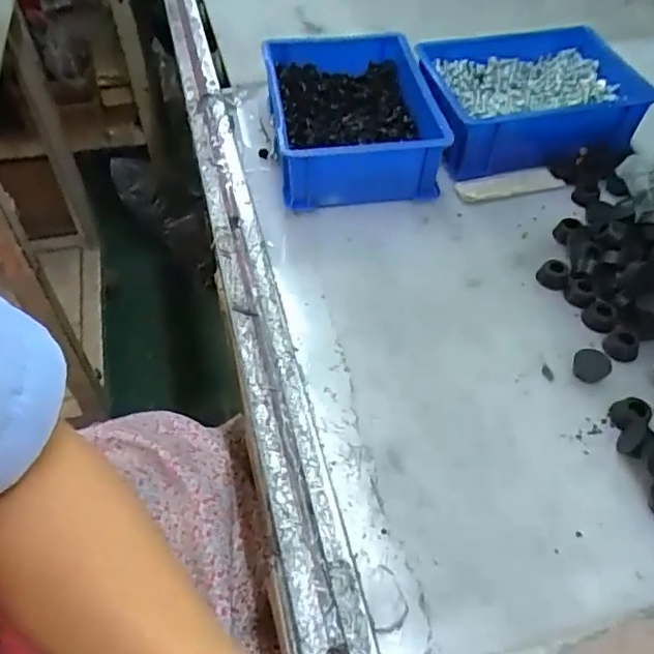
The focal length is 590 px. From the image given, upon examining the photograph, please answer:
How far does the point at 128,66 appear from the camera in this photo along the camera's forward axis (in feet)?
3.857

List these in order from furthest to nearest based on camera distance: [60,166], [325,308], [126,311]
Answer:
1. [126,311]
2. [60,166]
3. [325,308]

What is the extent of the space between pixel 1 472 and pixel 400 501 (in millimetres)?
220

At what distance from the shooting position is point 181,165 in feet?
4.542

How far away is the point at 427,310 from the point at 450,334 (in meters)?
0.026

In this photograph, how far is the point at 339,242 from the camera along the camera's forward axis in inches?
19.96

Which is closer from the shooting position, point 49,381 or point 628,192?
point 49,381

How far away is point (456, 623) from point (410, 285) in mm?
248

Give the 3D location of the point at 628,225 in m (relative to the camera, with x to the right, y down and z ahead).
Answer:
(0.242, -0.082, 0.475)

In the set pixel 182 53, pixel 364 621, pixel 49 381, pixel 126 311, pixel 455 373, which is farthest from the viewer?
pixel 126 311

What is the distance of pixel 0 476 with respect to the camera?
25.7 cm

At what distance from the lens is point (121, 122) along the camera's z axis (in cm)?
129.0

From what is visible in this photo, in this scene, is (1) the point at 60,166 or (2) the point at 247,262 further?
(1) the point at 60,166

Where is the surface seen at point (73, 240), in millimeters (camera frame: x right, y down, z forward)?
(-575, -196, 1345)

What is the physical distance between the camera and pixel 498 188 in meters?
0.547

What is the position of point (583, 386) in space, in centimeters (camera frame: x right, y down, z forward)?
(18.1, 4.2, 41.8)

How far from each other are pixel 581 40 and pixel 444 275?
1.090 feet

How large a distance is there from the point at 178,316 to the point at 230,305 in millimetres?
996

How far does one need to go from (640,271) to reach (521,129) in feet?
0.590

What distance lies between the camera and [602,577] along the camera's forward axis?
1.107ft

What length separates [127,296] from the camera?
142.1cm

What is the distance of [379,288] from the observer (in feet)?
1.556
